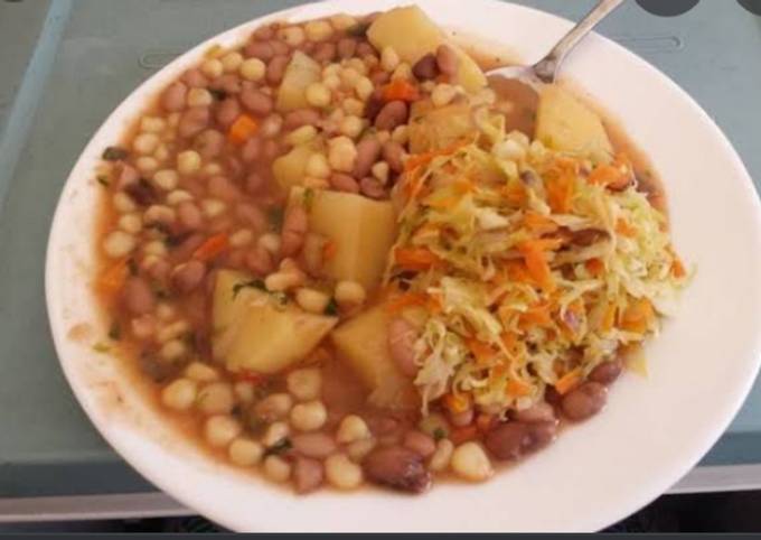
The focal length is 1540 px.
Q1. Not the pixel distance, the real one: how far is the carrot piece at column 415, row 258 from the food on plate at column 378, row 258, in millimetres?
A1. ~19 millimetres

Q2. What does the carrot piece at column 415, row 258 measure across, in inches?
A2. ~0.3 inches

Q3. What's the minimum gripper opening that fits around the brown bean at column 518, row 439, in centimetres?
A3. ~1.1 centimetres

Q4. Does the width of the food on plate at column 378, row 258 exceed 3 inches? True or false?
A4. True

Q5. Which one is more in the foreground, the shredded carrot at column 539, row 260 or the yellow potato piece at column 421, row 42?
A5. The shredded carrot

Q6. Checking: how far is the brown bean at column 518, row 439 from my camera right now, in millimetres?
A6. ~459 millimetres

